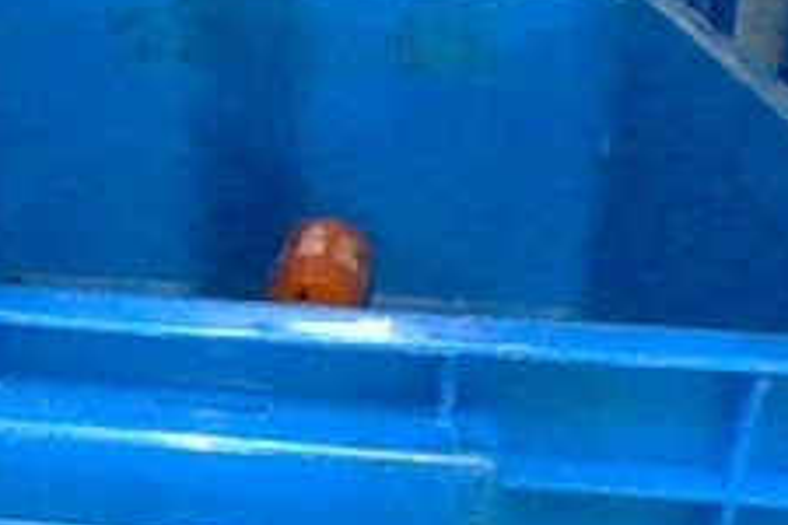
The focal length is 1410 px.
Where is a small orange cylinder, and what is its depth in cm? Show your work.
Location: (323, 260)
Edges: (277, 258), (368, 264)
Span in pixels = sqrt((368 - 277)^2 + (264 - 258)^2) = 91 px
Actual span ≈ 4.2 cm
Distance from the camera = focal length * actual span / span in pixels = 1410 * 4.2 / 91 = 65.1 cm
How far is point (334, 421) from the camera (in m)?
0.253
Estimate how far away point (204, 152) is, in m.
0.681
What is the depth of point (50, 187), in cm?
69.1
